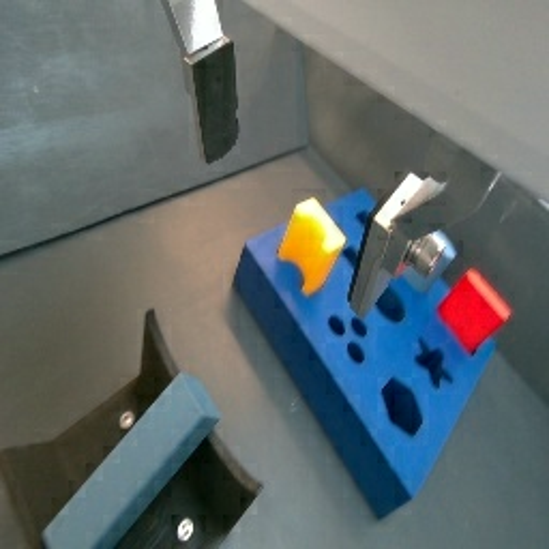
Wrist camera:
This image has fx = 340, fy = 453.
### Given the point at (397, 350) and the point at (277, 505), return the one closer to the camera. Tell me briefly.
Pretty sure it's the point at (277, 505).

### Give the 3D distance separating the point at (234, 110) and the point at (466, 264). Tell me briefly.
My estimate is 44.7 centimeters.

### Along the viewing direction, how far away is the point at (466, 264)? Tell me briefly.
Depth: 48.9 centimeters.

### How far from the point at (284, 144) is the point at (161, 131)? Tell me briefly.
Just about 21.8 centimeters.

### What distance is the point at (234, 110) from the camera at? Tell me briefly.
Close to 16.9 centimeters.

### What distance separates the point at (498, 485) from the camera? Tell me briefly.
That's 36.4 centimeters.

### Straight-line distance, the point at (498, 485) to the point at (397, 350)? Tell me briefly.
roughly 16.8 centimeters

